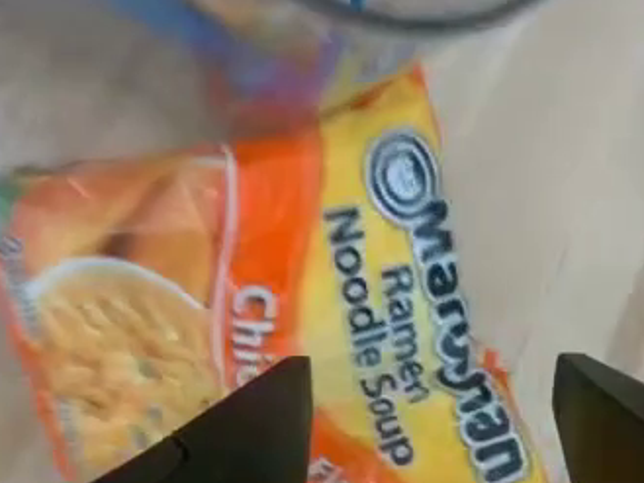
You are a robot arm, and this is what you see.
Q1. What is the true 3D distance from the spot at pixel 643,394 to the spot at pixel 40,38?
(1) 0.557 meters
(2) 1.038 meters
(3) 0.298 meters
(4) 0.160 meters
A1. 4

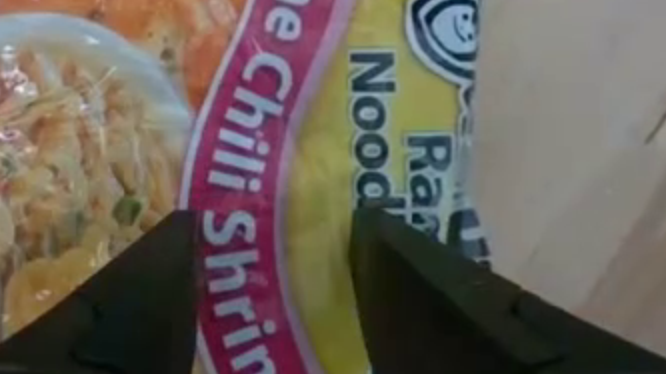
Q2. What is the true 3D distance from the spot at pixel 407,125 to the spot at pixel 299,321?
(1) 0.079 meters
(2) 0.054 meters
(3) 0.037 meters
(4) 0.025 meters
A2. 3

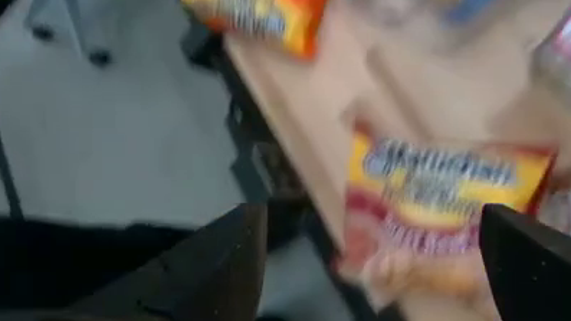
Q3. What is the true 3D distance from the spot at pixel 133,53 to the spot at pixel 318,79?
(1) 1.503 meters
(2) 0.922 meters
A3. 1

